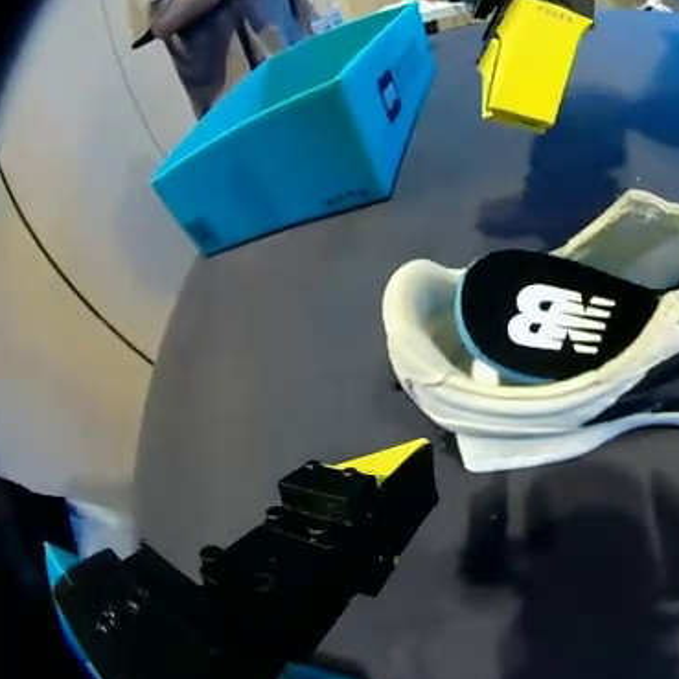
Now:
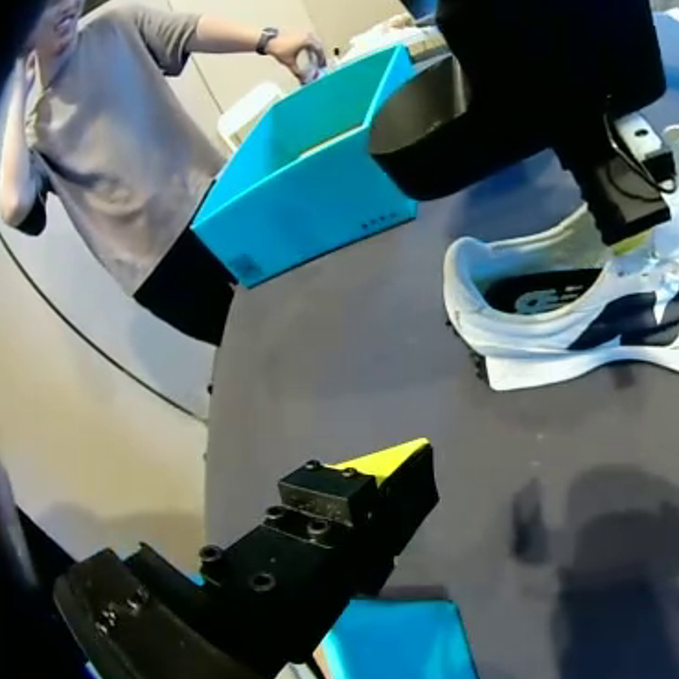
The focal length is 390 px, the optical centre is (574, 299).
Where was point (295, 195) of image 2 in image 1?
[256, 156]
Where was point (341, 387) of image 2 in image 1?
[271, 396]
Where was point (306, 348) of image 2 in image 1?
[245, 339]
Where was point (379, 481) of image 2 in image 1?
on the gripper
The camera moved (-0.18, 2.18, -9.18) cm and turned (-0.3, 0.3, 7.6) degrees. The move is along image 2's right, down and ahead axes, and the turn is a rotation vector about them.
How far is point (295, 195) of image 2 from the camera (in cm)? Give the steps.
Same point in image 1: (256, 156)
Lens distortion: too large to triangulate
Depth ≈ 35.1 cm
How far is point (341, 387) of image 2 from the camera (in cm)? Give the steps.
Same point in image 1: (271, 396)
Lens distortion: too large to triangulate
Depth ≈ 32.3 cm
